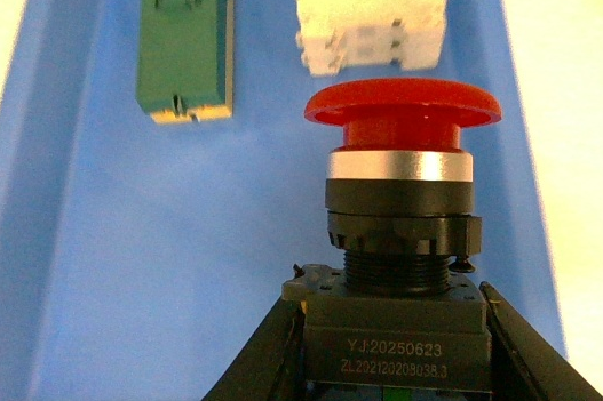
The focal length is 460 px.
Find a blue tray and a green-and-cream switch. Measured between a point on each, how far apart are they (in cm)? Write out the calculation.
Blue tray: pixel (79, 280), depth: about 22.8 cm
Green-and-cream switch: pixel (182, 16), depth: about 24.0 cm
Offset across the image: about 14.5 cm
Depth offset = 24.0 - 22.8 = 1.2 cm
Total distance = sqrt(offset across the image^2 + depth offset^2) = sqrt(14.5^2 + 1.2^2) = 14.5 cm
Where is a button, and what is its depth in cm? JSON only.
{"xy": [403, 189], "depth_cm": 7.8}
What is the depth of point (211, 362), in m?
0.211
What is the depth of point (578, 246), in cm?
22.2
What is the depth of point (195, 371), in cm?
21.0
